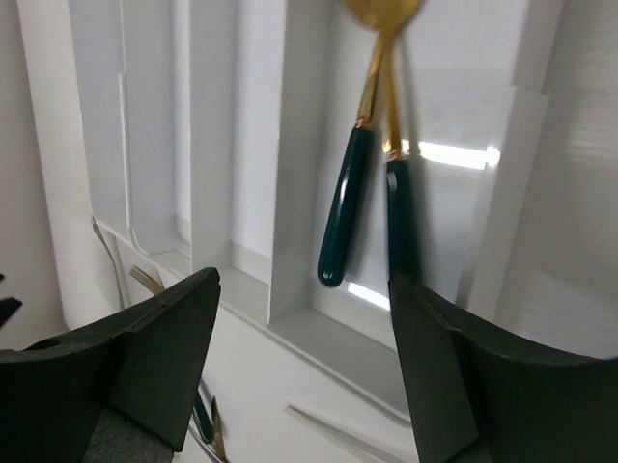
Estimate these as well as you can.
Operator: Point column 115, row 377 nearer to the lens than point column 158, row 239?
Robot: Yes
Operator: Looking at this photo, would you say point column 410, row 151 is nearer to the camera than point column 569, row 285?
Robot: No
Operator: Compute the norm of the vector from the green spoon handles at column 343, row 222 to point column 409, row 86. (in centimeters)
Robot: 6.9
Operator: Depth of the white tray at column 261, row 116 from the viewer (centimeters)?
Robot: 23.4
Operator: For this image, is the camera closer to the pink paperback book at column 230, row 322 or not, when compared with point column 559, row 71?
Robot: Can't see any pink paperback book
